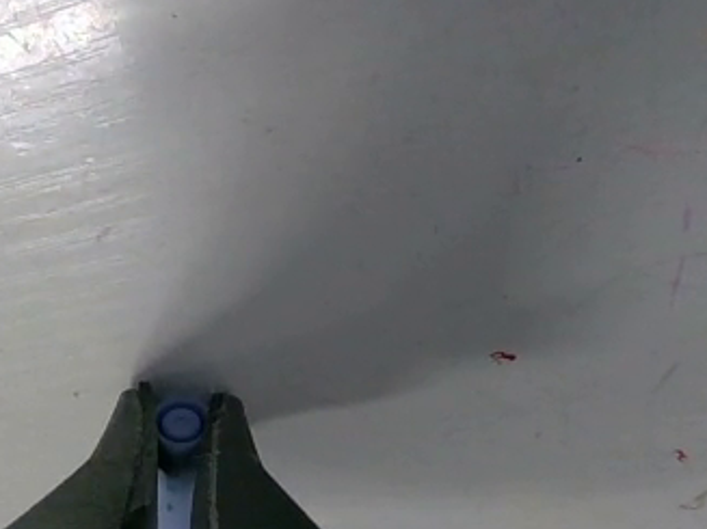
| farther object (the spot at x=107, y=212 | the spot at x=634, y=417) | spot at x=634, y=417 |
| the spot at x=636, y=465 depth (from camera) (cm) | 16.0 |
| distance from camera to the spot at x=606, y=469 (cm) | 16.0 |
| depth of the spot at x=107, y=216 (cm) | 12.1 |
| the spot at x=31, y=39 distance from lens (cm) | 10.3 |
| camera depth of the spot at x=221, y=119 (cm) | 11.2 |
